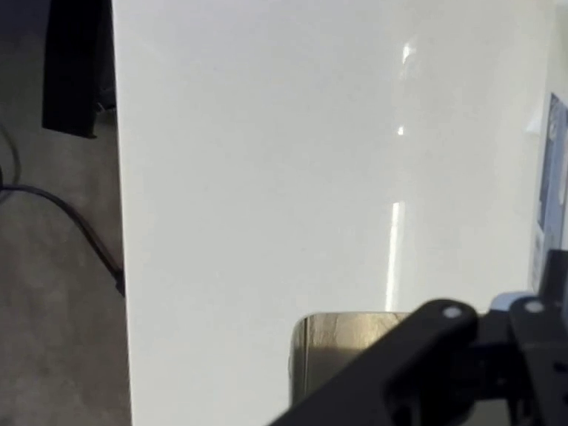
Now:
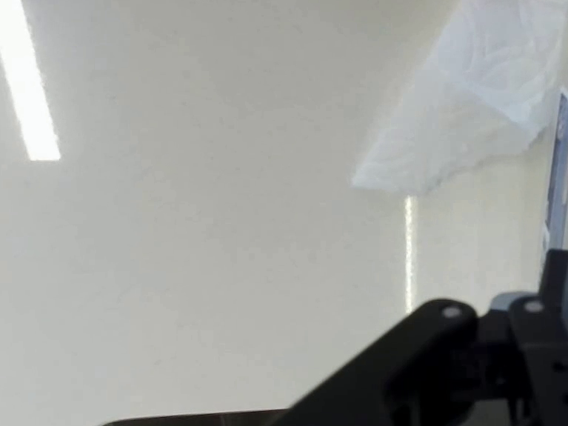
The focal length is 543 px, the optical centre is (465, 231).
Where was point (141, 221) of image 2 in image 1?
[380, 144]
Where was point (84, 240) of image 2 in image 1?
[337, 156]
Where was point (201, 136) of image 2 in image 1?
[435, 85]
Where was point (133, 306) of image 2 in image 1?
[357, 213]
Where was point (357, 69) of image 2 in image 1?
[544, 47]
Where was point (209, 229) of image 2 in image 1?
[425, 155]
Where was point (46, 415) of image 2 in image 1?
[267, 304]
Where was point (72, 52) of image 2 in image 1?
[366, 17]
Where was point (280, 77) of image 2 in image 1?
[494, 48]
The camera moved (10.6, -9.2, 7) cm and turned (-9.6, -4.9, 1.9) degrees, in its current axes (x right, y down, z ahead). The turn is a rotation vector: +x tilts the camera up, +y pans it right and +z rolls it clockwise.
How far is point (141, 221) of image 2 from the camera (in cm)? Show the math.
In image 1: (380, 144)
Lens distortion: small
Corrected for the turn = (380, 144) rotated by (9.6, 4.9, -1.9) degrees = (420, 51)
Disparity in x = 420 - 141 = 279 px
Pixels from centre = 420 - 465 = -45 px
Depth = (focal length * move right - pixels from centre * move ahead) / disparity = (543 * 10.6 - (-45) * 7) / 279 = (5755.8 - (-315)) / 279 = 6070.8 / 279 = 21.8 cm
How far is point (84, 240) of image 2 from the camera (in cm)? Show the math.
In image 1: (337, 156)
Lens distortion: small
Corrected for the turn = (337, 156) rotated by (9.6, 4.9, -1.9) degrees = (377, 66)
Disparity in x = 377 - 84 = 293 px
Pixels from centre = 377 - 465 = -88 px
Depth = (focal length * move right - pixels from centre * move ahead) / disparity = (543 * 10.6 - (-88) * 7) / 293 = (5755.8 - (-616)) / 293 = 6371.8 / 293 = 21.7 cm
